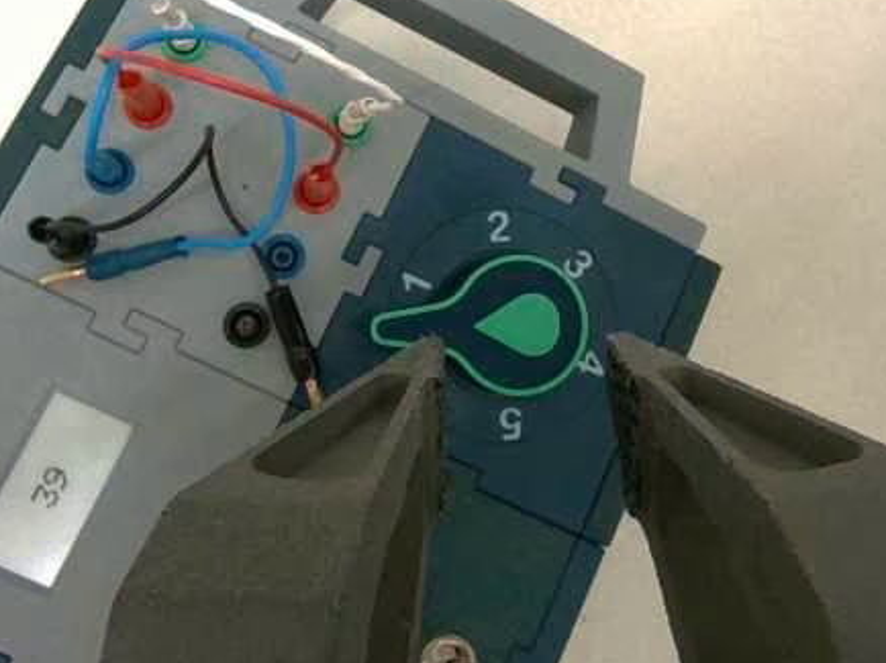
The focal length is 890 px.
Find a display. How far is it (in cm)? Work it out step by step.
Position in the image: (50, 486)
Opposite edges: (8, 571), (93, 408)
Size in pixels = √((93 - 8)² + (571 - 408)²) = 184 px
Physical size ≈ 5.1 cm
Depth = focal length × physical size / size in pixels = 890 × 5.1 / 184 = 24.7 cm
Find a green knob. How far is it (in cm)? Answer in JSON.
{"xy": [517, 321], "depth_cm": 26.9}
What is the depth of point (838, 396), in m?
0.400
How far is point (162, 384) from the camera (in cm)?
26.8
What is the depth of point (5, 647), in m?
0.251
